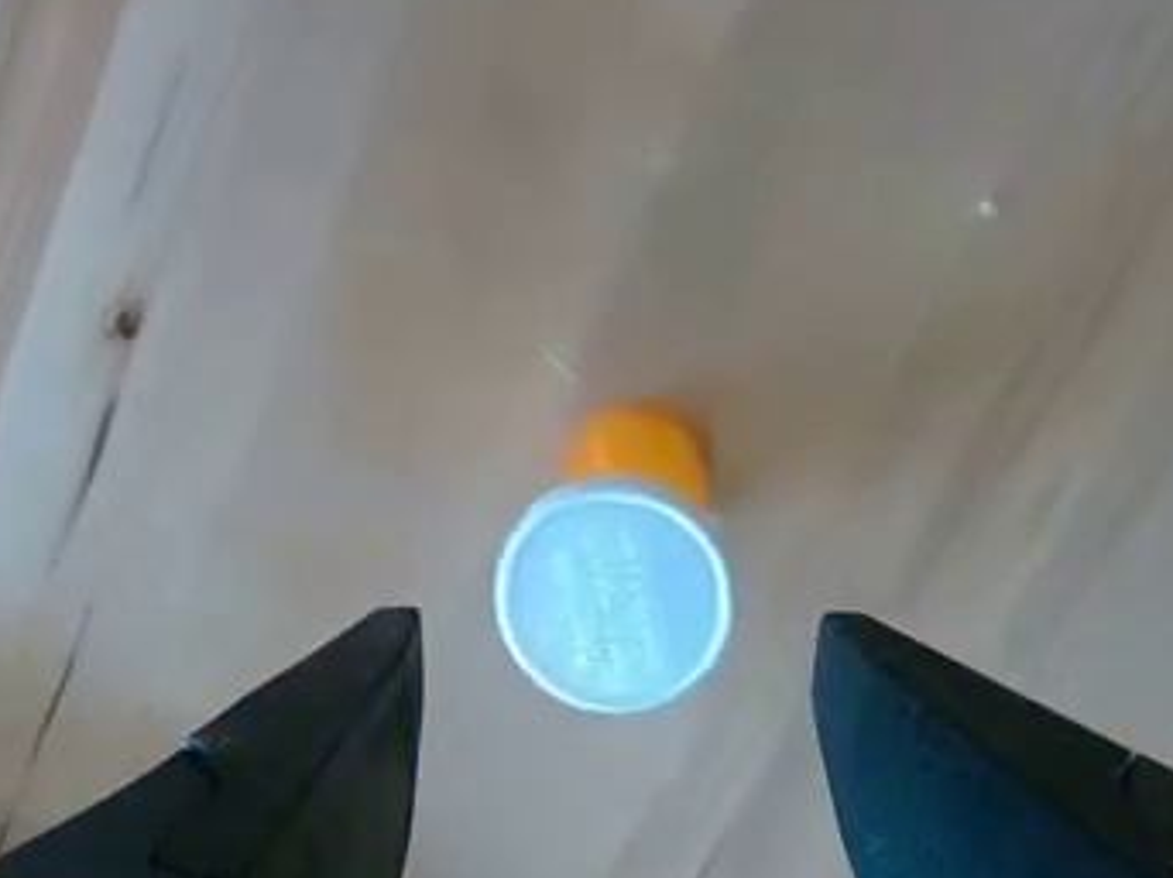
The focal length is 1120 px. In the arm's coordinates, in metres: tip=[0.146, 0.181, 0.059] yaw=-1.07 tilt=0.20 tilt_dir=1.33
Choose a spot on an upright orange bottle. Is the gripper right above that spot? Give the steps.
Upright orange bottle: at (615, 574)
Where the gripper would land: (650, 613)
Gap right in the picture ≈ -0.003 m
Gap up in the picture ≈ 0.004 m
Picture right, in the arm's axes = (cos(yaw), sin(yaw)) = (cos(-1.07), sin(-1.07)) = (0.480, -0.877)
Picture up, in the arm's axes = (-sin(yaw), cos(yaw)) = (0.877, 0.480)
Move = gap right × picture right + gap up × picture up = -0.003 × (0.480, -0.877) + 0.004 × (0.877, 0.480) = (0.002, 0.005) m
Target = tip + move = (0.146, 0.181) + (0.002, 0.005) = (0.148, 0.186) m
Distance to move = √(0.002² + 0.005²) = 0.005 m
Lined up (within 0.02 m)? 0.005 < 0.02, so yes
